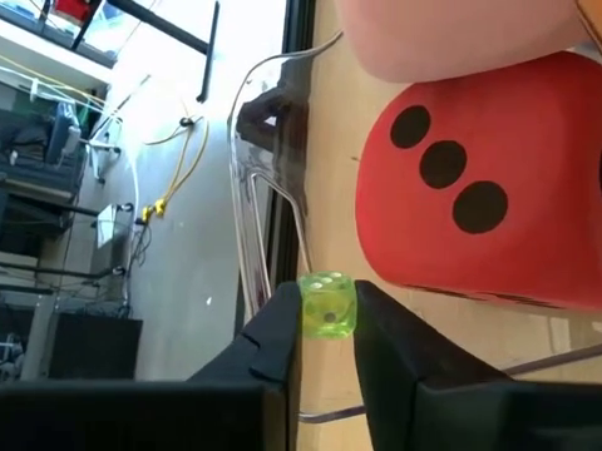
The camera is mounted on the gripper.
I need to know which is nearer the camera, the red die at <502, 188> or the tiny yellow-green die at <327, 305>. Use a full sentence.
Answer: In the depth comparison of the red die at <502, 188> and the tiny yellow-green die at <327, 305>, the closer one is the tiny yellow-green die.
Which sits further from the lens, the surface at <212, 184> or the surface at <10, 21>? Use a full sentence.
Answer: In terms of distance to the camera, between the surface at <10, 21> and the surface at <212, 184> the larger belongs to the surface at <10, 21>.
Does the surface at <316, 410> fall at a range of less than 0.47 m from the camera?
Answer: yep
Who is nearer to the camera, the surface at <543, 21> or the surface at <18, 332>? Use a full sentence.
Answer: Between the surface at <543, 21> and the surface at <18, 332>, the one that comes first in depth is the surface at <543, 21>.
Report the point-to-point distance between the red die at <502, 188> and the tiny yellow-green die at <327, 305>. Reply in plain English.
Answer: Straight-line distance, the red die at <502, 188> to the tiny yellow-green die at <327, 305>: 0.07 m.
